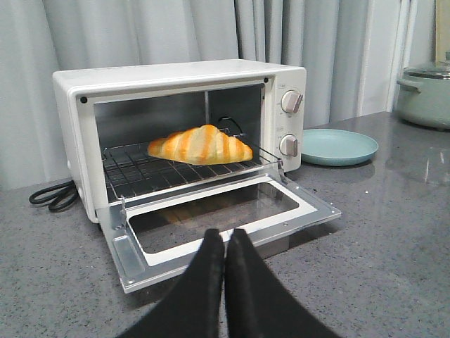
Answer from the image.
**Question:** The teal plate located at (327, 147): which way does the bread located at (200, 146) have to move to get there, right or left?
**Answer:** Right

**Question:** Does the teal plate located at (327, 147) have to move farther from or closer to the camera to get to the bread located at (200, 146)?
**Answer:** Closer

